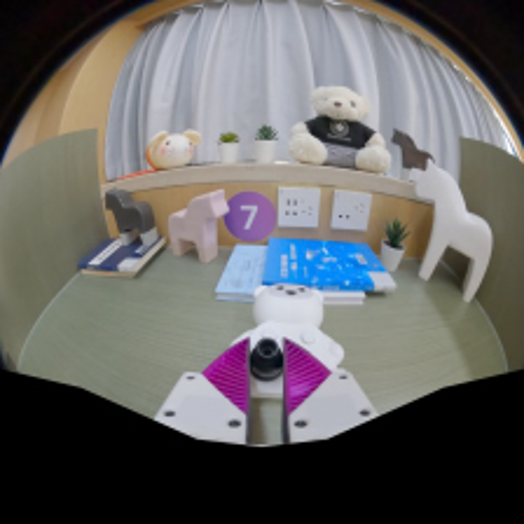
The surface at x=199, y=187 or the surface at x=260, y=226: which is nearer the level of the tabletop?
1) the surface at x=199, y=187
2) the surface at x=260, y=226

2

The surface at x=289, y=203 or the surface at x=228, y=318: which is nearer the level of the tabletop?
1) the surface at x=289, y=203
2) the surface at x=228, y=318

2

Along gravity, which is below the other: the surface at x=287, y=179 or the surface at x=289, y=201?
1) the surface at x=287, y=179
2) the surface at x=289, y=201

2

